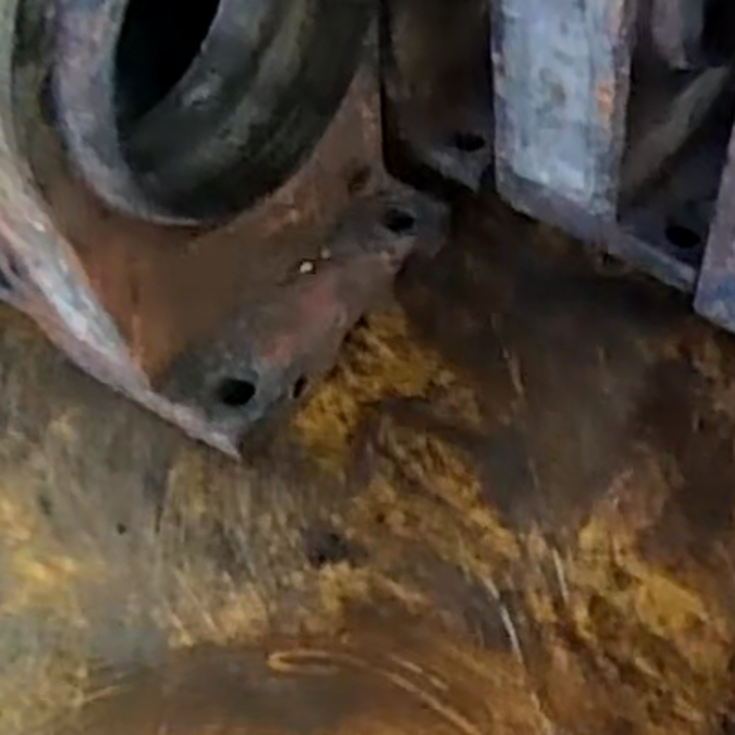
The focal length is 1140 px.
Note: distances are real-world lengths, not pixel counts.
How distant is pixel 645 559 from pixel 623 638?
4.7 cm

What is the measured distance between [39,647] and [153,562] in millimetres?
67

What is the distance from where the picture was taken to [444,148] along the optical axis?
0.733 m

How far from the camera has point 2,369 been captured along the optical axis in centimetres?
68.3

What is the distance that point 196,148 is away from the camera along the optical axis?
617 millimetres

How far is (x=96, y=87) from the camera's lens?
465 millimetres

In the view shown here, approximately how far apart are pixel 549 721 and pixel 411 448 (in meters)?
0.170

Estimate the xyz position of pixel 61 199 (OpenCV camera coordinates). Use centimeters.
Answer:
(-12.4, -6.8, 50.0)

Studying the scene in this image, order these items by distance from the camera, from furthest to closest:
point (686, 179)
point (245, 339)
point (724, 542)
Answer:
1. point (686, 179)
2. point (245, 339)
3. point (724, 542)

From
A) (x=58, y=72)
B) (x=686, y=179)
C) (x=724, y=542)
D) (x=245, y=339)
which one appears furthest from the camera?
(x=686, y=179)

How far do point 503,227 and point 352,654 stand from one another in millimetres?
304

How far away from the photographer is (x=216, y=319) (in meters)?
0.638

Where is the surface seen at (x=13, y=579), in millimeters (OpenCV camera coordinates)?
(-177, 108, 607)

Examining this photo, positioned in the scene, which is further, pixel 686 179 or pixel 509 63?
pixel 686 179

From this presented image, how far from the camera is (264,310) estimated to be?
660 mm

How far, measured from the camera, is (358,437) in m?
0.643

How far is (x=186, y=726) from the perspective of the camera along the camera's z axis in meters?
0.549

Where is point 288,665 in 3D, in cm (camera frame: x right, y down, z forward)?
(-3.8, 14.6, 56.4)

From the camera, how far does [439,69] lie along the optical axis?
0.737 m

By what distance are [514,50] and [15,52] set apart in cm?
27.6

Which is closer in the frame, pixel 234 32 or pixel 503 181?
pixel 234 32

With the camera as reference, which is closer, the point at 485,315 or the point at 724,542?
the point at 724,542

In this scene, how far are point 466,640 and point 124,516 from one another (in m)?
0.194
